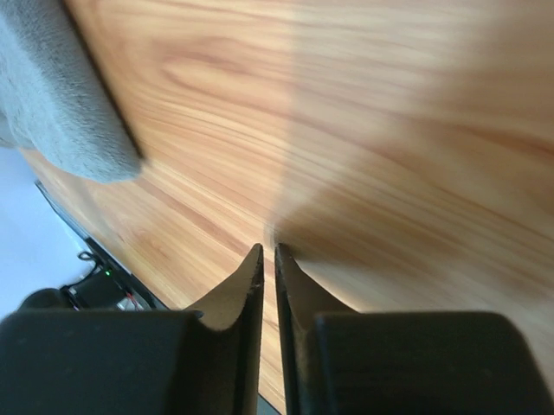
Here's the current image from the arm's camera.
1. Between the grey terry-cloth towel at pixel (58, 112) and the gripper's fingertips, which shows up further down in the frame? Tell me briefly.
The gripper's fingertips are further down in the frame.
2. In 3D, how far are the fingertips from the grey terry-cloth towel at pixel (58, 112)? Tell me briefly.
Distance is 137 millimeters.
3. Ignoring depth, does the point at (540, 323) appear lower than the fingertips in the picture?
Yes.
